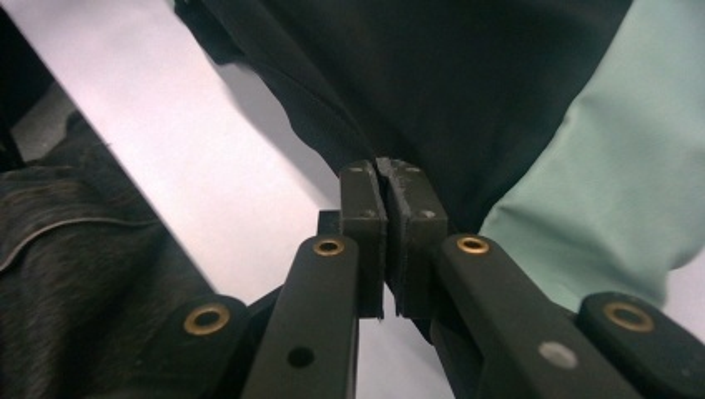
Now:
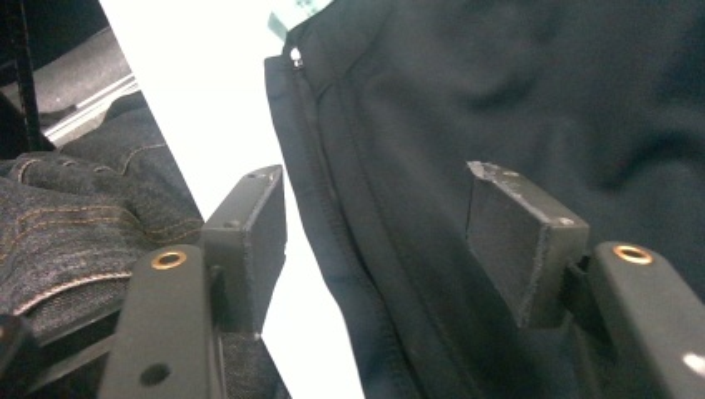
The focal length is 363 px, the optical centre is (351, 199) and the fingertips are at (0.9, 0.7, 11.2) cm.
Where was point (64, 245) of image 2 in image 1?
[36, 208]
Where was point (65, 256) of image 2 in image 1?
[38, 214]
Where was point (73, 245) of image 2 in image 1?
[43, 207]
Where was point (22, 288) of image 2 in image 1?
[13, 239]
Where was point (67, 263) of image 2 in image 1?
[39, 217]
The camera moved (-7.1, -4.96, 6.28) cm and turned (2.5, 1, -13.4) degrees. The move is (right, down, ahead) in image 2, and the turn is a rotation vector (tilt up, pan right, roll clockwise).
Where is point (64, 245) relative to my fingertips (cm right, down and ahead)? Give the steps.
Same point in image 1: (36, 208)
Lens distortion: small
Without the rotation = (36, 208) rotated by (-2.5, -1, 13.4) degrees = (30, 149)
Disparity in y = 149 − 245 = -96 px
Pixels from centre = 149 − 199 = -50 px
Depth = (focal length × move down − pixels from centre × move ahead) / disparity = (363 × (-4.96) − (-50) × 6.28) / (-96) = (-1800.48 − (-314)) / (-96) = -1486.48 / (-96) = 15.5 cm
Right of the camera = (x − centre x) × depth / focal length = (64 − 351) × 15.5 / 363 = -12.3 cm
Down from the camera = (y − centre y) × depth / focal length = (245 − 199) × 15.5 / 363 = 2.0 cm
Offset = (right, down, depth) − fingertips = (-12.3, 2.0, 15.5) − (0.9, 0.7, 11.2) = (-13.2, 1.3, 4.3) cm
Between the fingers? no
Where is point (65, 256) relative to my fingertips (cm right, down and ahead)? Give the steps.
Same point in image 1: (38, 214)
Lens distortion: small
Without the rotation = (38, 214) rotated by (-2.5, -1, 13.4) degrees = (31, 155)
Disparity in y = 155 − 256 = -101 px
Pixels from centre = 155 − 199 = -44 px
Depth = (focal length × move down − pixels from centre × move ahead) / disparity = (363 × (-4.96) − (-44) × 6.28) / (-101) = (-1800.48 − (-276.32)) / (-101) = -1524.16 / (-101) = 15.1 cm
Right of the camera ≈ -12.1 cm
Down from the camera ≈ 2.4 cm
Offset = (right, down, depth) − fingertips = (-12.1, 2.4, 15.1) − (0.9, 0.7, 11.2) = (-13.0, 1.7, 3.9) cm
Between the fingers? no
